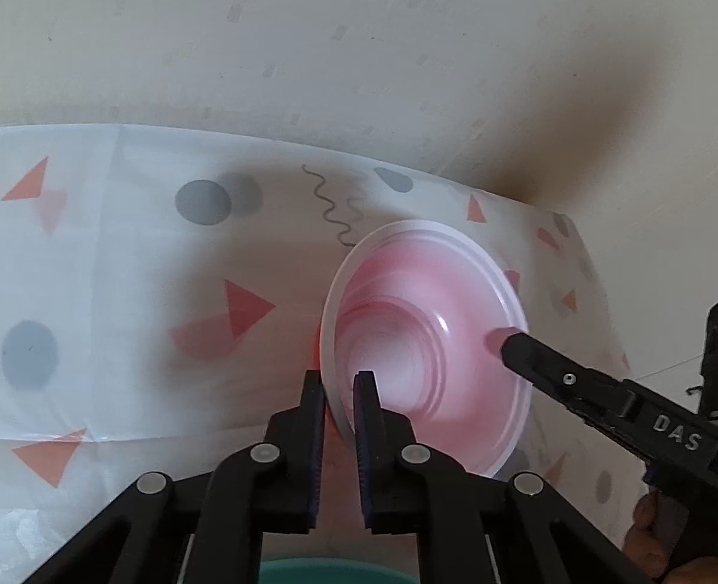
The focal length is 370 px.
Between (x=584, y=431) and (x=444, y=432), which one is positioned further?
(x=584, y=431)

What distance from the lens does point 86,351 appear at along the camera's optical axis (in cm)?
12.2

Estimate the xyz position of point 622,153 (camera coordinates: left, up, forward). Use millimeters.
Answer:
(-348, 177, 362)

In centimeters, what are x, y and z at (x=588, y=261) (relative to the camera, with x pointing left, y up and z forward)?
(-27.7, 3.5, 37.7)

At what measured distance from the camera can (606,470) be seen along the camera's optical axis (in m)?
0.250

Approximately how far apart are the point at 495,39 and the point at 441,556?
0.271 metres

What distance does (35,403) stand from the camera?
0.101m

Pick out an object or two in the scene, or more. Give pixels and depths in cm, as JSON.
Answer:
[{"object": "teal dish", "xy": [333, 581], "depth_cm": 12.2}]

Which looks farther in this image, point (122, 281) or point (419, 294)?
point (419, 294)

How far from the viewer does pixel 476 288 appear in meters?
0.175

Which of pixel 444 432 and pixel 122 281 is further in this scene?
pixel 444 432

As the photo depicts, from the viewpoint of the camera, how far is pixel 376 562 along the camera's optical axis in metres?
0.141

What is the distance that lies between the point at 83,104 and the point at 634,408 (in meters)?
0.313

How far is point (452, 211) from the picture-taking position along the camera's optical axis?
27.4cm

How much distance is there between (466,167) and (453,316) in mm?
206

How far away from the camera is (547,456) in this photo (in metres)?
0.219

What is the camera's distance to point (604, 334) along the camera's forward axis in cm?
32.2

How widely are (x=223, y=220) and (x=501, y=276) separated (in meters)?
0.144
